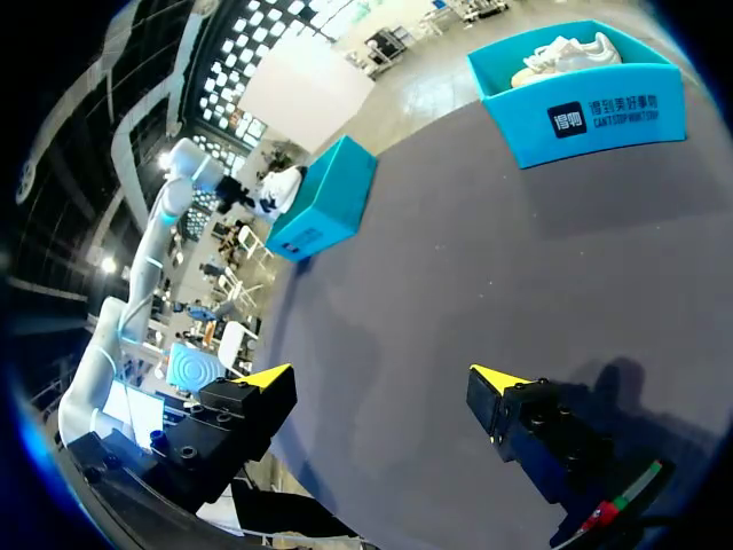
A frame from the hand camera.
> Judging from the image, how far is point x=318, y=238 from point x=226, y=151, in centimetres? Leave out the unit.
766.6
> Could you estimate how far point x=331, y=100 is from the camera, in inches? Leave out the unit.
174.8
